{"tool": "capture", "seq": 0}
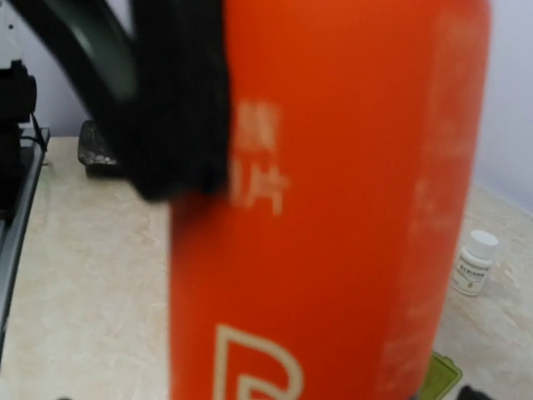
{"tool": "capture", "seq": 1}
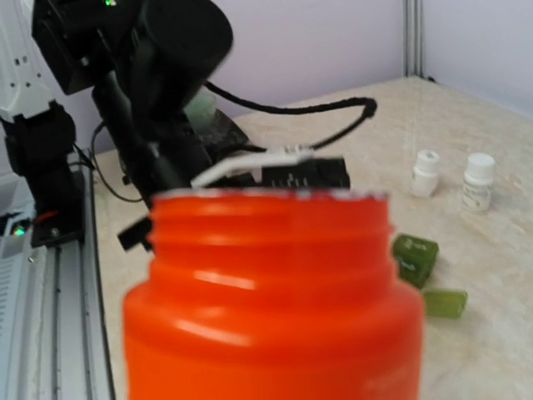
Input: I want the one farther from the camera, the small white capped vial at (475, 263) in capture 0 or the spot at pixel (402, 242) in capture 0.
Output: the small white capped vial at (475, 263) in capture 0
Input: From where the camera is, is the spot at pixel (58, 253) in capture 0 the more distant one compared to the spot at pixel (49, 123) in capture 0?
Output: no
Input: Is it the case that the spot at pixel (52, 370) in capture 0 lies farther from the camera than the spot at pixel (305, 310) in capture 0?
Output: yes
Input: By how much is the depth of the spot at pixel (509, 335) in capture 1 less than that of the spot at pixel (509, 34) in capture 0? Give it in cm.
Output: 36.6 cm
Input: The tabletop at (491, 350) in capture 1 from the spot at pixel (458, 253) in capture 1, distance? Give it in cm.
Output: 12.0 cm
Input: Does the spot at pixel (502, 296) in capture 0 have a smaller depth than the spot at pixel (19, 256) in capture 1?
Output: yes
